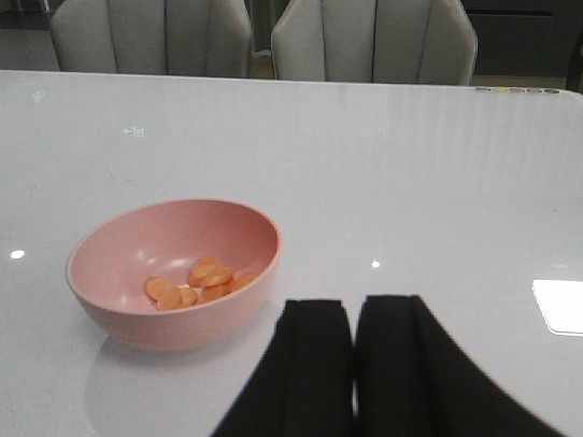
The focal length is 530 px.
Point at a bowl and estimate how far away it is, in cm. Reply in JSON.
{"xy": [158, 238], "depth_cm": 40.6}
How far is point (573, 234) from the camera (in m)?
0.49
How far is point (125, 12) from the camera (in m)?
1.32
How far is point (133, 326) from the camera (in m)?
0.31
